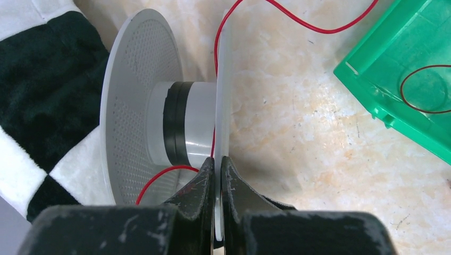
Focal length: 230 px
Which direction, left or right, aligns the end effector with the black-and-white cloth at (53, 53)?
left
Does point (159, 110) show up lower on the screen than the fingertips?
no
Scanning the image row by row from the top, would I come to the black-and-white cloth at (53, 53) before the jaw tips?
yes
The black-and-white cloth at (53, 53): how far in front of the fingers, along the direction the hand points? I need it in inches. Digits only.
6.4
